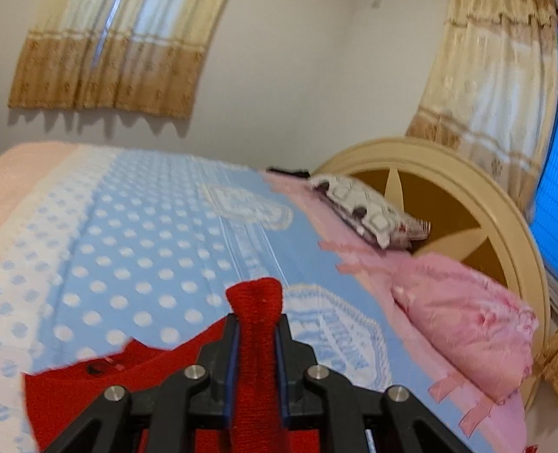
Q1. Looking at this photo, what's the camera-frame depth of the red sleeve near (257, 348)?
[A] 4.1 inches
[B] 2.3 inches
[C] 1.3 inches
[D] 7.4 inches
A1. [A] 4.1 inches

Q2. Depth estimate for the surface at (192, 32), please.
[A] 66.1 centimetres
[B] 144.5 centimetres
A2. [B] 144.5 centimetres

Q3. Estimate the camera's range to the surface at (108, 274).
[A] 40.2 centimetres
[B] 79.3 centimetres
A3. [A] 40.2 centimetres

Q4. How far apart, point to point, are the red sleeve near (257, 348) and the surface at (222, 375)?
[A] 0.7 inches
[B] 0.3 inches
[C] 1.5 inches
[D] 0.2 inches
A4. [C] 1.5 inches

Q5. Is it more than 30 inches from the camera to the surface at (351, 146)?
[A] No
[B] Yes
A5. [B] Yes

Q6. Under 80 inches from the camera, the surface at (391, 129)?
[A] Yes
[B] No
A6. [A] Yes

